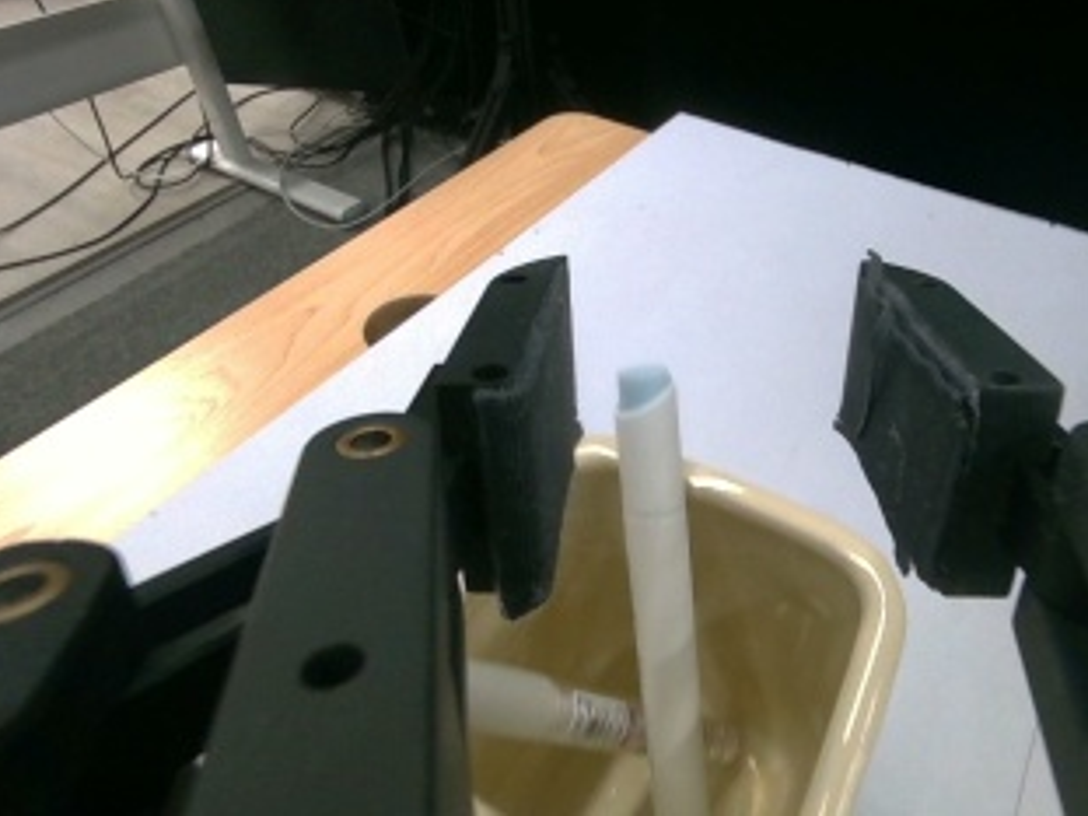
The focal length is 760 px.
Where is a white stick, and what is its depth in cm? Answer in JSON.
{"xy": [652, 492], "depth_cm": 14.7}
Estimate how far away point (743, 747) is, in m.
0.217
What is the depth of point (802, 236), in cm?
41.9
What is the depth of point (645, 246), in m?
0.405
